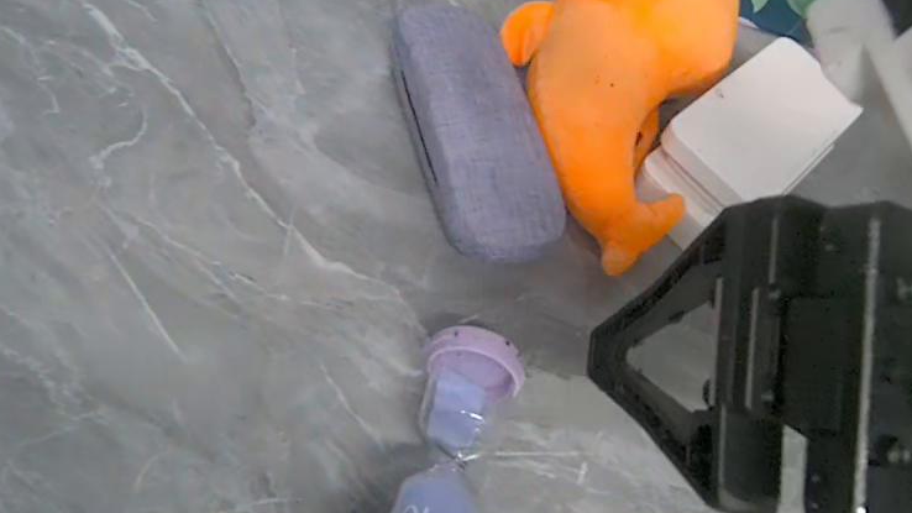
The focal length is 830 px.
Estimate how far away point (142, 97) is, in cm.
40.8
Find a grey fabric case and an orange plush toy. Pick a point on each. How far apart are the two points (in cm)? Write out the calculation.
Grey fabric case: pixel (489, 181), depth ≈ 39.9 cm
Orange plush toy: pixel (630, 36), depth ≈ 44.2 cm
Difference across the image ≈ 10.6 cm
Depth difference = 44.2 − 39.9 = 4.3 cm
Total distance = √(difference across the image² + depth difference²) = √(10.6² + 4.3²) = 11.4 cm
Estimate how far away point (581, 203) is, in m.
0.43
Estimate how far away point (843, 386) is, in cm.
16.9
